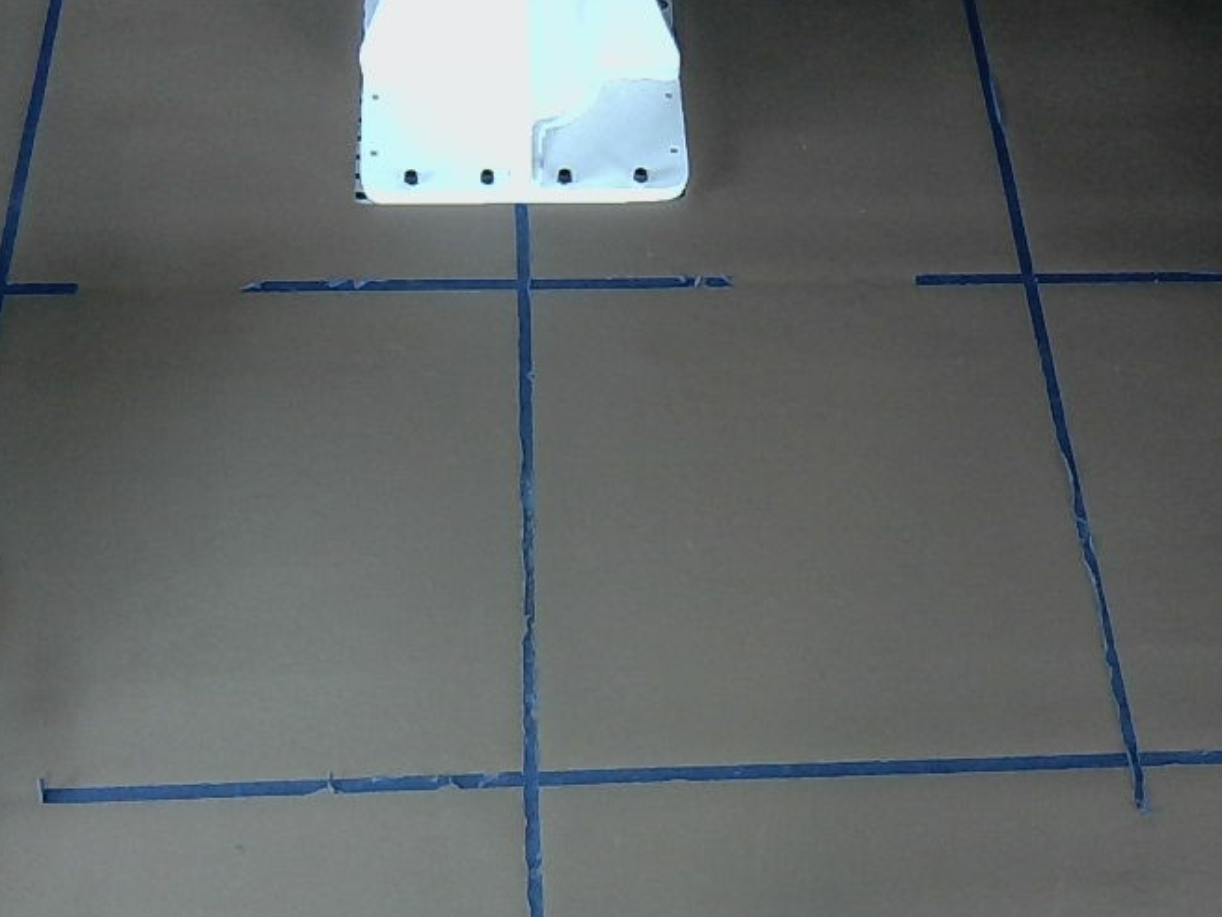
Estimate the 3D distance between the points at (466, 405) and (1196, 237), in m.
0.613
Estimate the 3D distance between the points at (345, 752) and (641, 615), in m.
0.218
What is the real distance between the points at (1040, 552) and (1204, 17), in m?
0.579
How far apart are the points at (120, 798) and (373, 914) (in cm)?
17.8
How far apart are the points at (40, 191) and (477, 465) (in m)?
0.428
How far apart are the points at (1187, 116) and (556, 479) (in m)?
0.648
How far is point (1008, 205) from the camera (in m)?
1.053
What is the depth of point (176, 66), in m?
1.070
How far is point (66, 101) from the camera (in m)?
1.051
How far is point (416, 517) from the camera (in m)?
0.909
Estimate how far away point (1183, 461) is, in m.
0.959
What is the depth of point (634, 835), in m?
0.817
